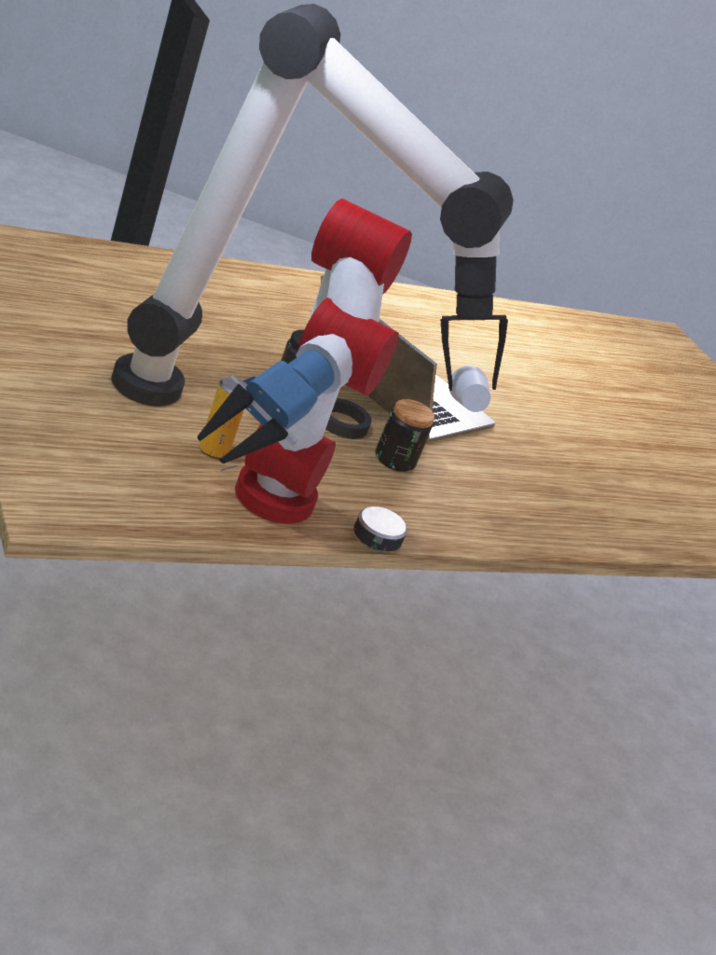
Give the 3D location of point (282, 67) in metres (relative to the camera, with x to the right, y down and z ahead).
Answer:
(-0.112, -0.612, 1.966)

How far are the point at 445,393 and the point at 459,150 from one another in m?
2.699

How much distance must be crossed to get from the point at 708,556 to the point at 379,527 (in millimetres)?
732

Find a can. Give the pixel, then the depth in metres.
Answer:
(379, 529), 2.146 metres

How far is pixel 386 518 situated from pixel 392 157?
1.906ft

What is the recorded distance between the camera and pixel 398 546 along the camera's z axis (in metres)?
2.165

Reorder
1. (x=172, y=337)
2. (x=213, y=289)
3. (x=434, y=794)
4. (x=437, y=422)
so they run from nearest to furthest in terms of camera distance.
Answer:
(x=172, y=337)
(x=437, y=422)
(x=213, y=289)
(x=434, y=794)

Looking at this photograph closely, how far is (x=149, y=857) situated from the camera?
2568mm

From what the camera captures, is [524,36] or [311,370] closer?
[311,370]

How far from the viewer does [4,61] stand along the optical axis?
5.155m

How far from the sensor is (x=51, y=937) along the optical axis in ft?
7.713

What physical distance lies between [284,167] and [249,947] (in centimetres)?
349.2

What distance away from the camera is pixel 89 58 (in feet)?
16.778

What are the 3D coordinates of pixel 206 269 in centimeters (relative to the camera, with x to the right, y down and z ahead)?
(-25.1, -34.5, 218.1)

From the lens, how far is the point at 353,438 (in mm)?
2432

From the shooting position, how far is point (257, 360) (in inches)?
100.87

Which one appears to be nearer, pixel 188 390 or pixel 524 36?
pixel 188 390

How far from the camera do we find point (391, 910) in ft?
8.719
